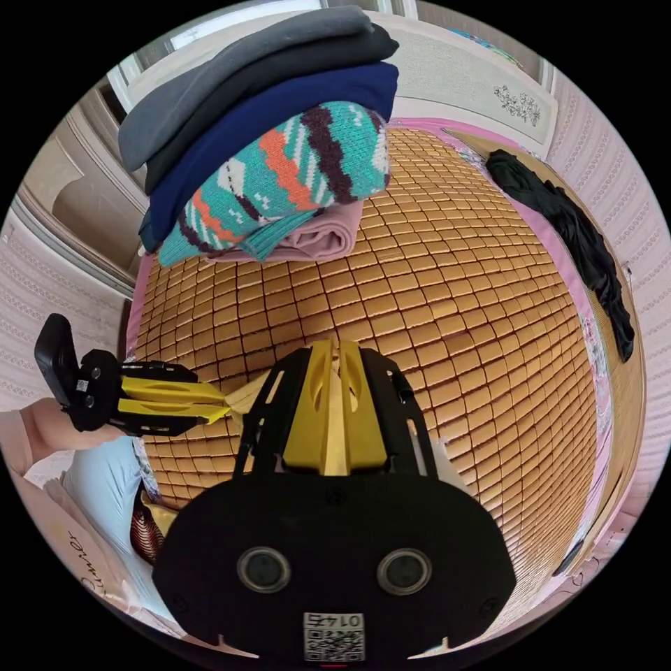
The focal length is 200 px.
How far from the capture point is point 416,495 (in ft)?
0.139
